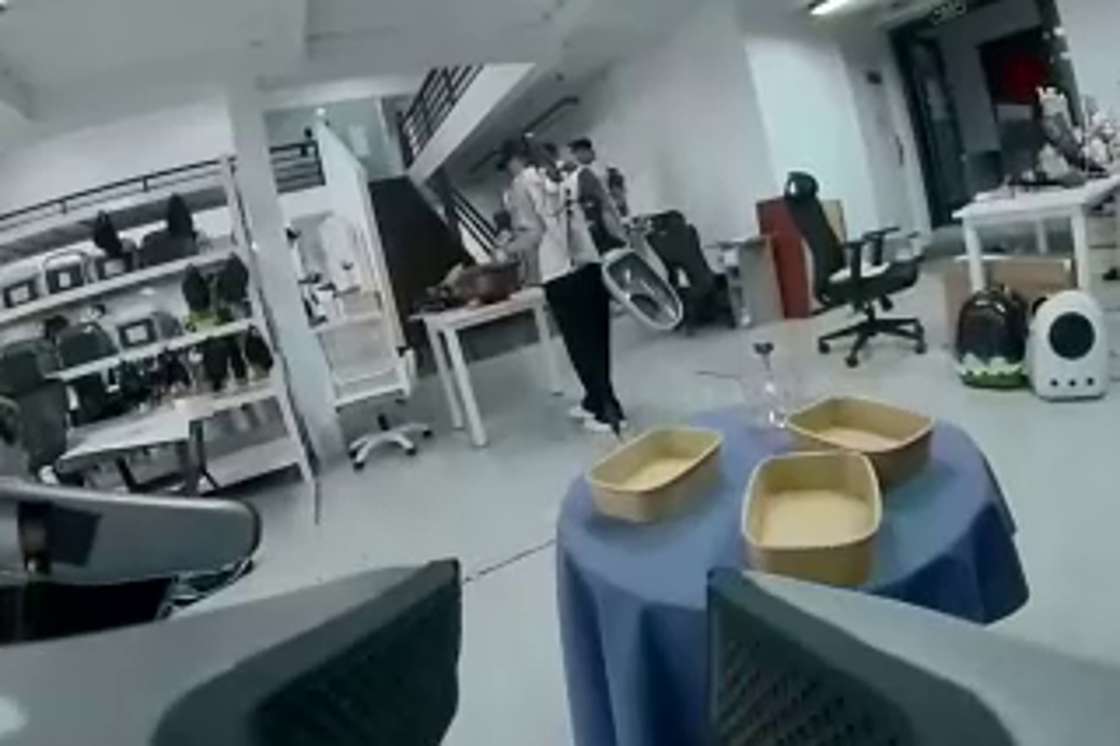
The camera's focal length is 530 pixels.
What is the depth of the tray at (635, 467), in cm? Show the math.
True span: about 14.9 cm
Edges: (589, 476), (715, 476)
Span in pixels = 715 - 589 = 126 px
Distance = focal length * true span / span in pixels = 530 * 14.9 / 126 = 62.7 cm
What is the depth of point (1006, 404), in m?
1.739
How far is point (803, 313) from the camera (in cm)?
391.8
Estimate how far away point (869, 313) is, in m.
2.805
